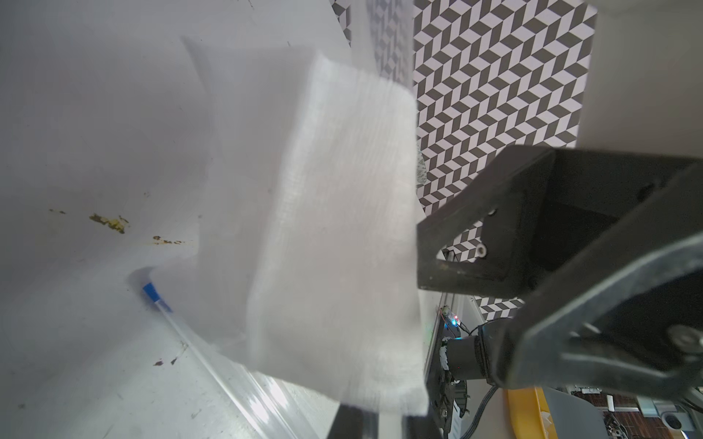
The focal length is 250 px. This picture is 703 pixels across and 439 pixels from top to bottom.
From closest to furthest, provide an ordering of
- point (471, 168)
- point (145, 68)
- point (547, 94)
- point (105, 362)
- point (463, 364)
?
point (105, 362) → point (145, 68) → point (463, 364) → point (547, 94) → point (471, 168)

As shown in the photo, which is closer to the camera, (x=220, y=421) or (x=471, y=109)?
(x=220, y=421)

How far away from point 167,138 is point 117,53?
2.19 inches

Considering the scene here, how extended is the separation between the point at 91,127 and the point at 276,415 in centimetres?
20.8

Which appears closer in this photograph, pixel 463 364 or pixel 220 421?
pixel 220 421

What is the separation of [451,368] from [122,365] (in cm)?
38.7

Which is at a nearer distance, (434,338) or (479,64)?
(434,338)

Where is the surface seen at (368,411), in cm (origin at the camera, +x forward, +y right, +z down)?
(6.3, -0.1, 4.3)

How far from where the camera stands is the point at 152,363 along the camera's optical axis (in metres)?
0.134

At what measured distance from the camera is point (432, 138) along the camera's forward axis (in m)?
0.559

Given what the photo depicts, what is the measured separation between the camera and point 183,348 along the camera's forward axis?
14.7 centimetres

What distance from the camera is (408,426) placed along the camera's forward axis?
63 millimetres

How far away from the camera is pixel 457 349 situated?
0.386 metres

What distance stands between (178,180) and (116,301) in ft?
0.263

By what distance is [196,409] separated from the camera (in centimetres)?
14.4

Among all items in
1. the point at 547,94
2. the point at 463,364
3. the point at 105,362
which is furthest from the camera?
the point at 547,94

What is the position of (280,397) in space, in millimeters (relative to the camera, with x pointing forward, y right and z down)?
(185, -69, 116)

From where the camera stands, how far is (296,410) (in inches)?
7.57

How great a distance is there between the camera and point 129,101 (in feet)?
0.528

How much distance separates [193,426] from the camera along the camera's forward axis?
0.141m

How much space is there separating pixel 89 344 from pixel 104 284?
0.028 meters

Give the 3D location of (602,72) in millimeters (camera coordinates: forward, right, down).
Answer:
(96, 90, -60)

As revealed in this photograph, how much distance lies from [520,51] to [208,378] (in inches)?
24.33
